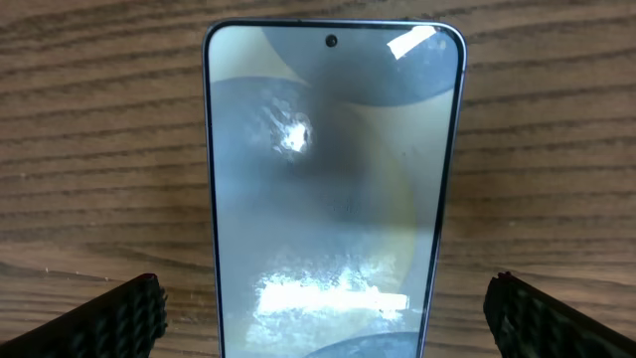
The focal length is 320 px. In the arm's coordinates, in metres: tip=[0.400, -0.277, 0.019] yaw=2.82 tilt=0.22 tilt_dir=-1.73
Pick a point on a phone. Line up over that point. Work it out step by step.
Phone: pixel (334, 90)
Going straight down, the gripper lands at: (317, 266)
Offset right in the image ≈ 0.004 m
Offset up in the image ≈ 0.058 m
Image right, in the arm's axes = (cos(yaw), sin(yaw)) = (cos(2.82), sin(2.82)) = (-0.949, 0.316)
Image up, in the arm's axes = (-sin(yaw), cos(yaw)) = (-0.316, -0.949)
Move = offset right · image right + offset up · image up = 0.004 · (-0.949, 0.316) + 0.058 · (-0.316, -0.949) = (-0.022, -0.054) m
Goal = tip + move = (0.400, -0.277) + (-0.022, -0.054) = (0.378, -0.331) m
Distance to move = √((-0.022)² + (-0.054)²) = 0.058 m
Lined up before the move (within 0.02 m)? 0.058 ≥ 0.02, so no
